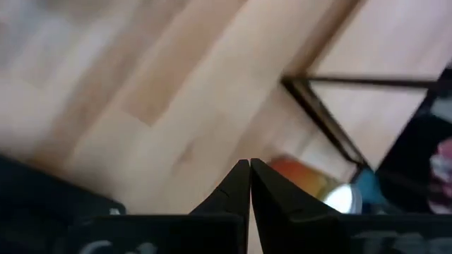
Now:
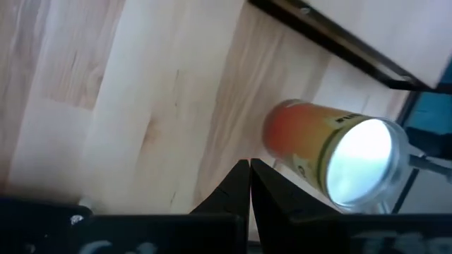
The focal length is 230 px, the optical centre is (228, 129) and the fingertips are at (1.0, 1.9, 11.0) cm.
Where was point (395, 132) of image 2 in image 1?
[354, 192]
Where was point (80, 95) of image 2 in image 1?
[147, 113]
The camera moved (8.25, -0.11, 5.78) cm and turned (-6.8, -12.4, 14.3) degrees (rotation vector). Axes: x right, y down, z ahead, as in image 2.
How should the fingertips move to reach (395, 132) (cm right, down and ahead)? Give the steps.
In image 1: (354, 192)
Lens distortion: small
With the camera's turn undone = (354, 192) rotated by (6.8, 12.4, -14.3) degrees = (436, 127)
Disparity in x = 436 - 395 = 41 px
Pixels from centre = 436 - 228 = 208 px
Depth = (focal length · move right - pixels from centre · move ahead) / disparity = (230 · 8.25 - 208 · 5.78) / 41 = (1897.5 - 1202.24) / 41 = 695.26 / 41 = 17.0 cm
Right of the camera ≈ 12.6 cm
Down from the camera ≈ 0.2 cm
From the fingertips = (right, down, depth) - fingertips = (12.6, 0.2, 17.0) - (1.0, 1.9, 11.0) = (11.6, -1.7, 6.0) cm
Would closing now pinch that exact spot? no
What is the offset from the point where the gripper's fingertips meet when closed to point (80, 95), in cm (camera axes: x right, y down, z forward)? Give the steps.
In image 1: (147, 113)
Lens distortion: small
With the camera's turn undone = (147, 113) rotated by (6.8, 12.4, -14.3) degrees = (194, 101)
Disparity in x = 194 - 80 = 114 px
Pixels from centre = 194 - 228 = -34 px
Depth = (focal length · move right - pixels from centre · move ahead) / disparity = (230 · 8.25 - (-34) · 5.78) / 114 = (1897.5 - (-196.52)) / 114 = 2094.02 / 114 = 18.4 cm
Right of the camera = (x - centre x) · depth / focal length = (80 - 228) · 18.4 / 230 = -11.8 cm
Down from the camera = (y - centre y) · depth / focal length = (95 - 129) · 18.4 / 230 = -2.7 cm
From the fingertips = (right, down, depth) - fingertips = (-11.8, -2.7, 18.4) - (1.0, 1.9, 11.0) = (-12.8, -4.6, 7.4) cm
Would closing now pinch that exact spot? no
